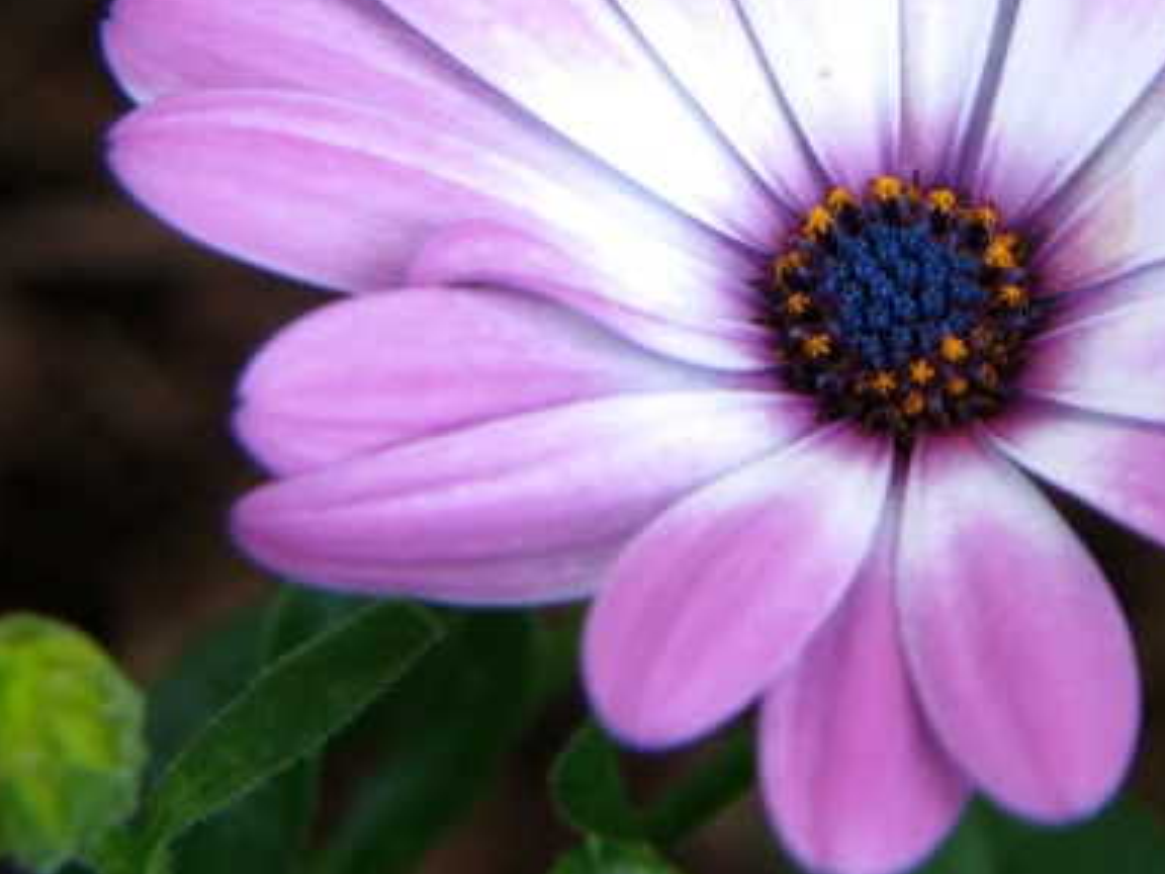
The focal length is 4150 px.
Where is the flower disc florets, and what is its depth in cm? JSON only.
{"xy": [905, 308], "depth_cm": 17.5}
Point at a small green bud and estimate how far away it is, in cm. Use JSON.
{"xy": [19, 738], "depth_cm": 14.4}
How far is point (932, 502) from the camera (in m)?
0.160
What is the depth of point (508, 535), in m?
0.148
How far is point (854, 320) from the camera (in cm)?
17.6
